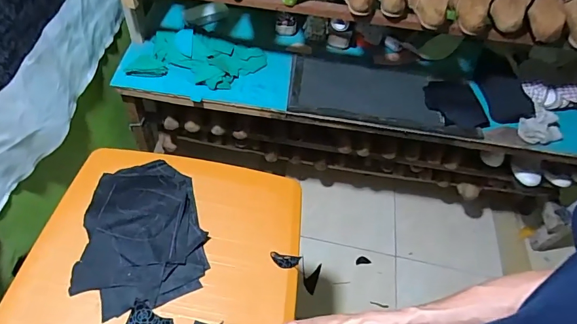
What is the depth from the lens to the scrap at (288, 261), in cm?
73.9
